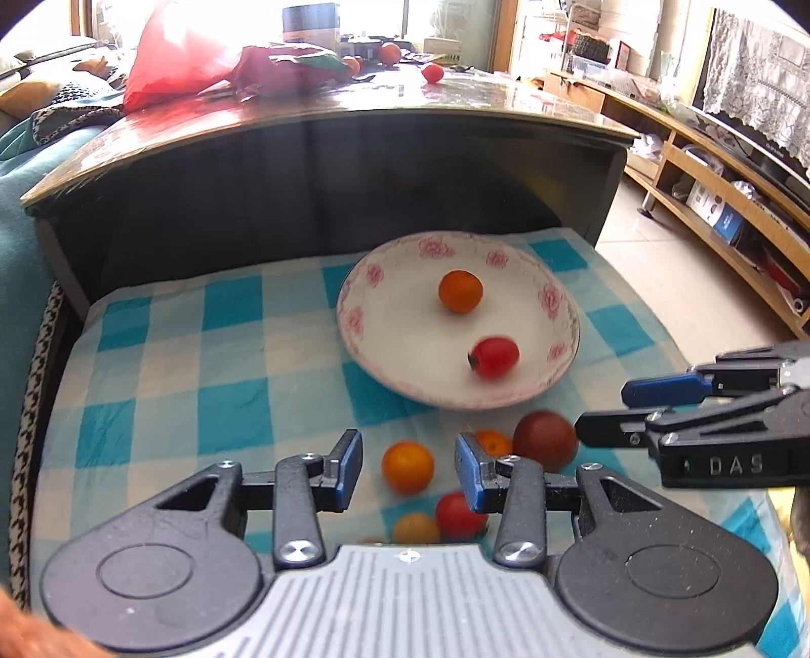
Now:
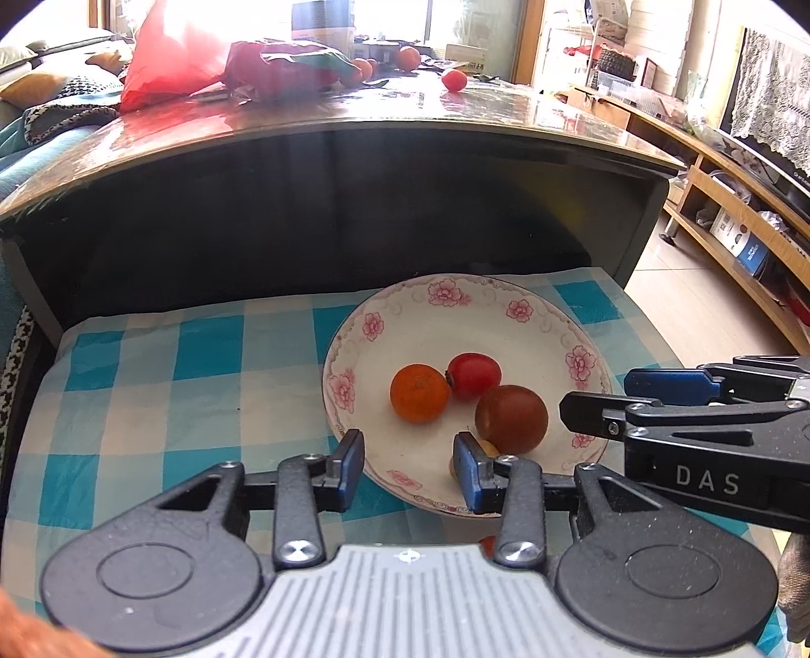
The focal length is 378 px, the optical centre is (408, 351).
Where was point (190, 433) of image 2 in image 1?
[221, 371]
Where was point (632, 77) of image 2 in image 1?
[606, 60]
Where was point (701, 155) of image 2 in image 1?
[674, 131]
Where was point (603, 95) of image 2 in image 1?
[578, 79]
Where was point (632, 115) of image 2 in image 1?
[606, 97]
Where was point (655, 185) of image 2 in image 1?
[615, 154]
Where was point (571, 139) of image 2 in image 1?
[532, 117]
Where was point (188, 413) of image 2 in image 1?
[218, 356]
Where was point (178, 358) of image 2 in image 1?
[205, 314]
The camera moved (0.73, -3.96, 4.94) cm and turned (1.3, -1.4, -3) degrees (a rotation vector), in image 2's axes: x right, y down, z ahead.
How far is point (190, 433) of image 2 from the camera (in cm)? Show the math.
Same point in image 1: (221, 371)
Lens distortion: too large to triangulate
Depth ≈ 21.2 cm
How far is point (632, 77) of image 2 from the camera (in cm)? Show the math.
Same point in image 1: (606, 60)
Lens distortion: too large to triangulate
Depth ≈ 117.1 cm
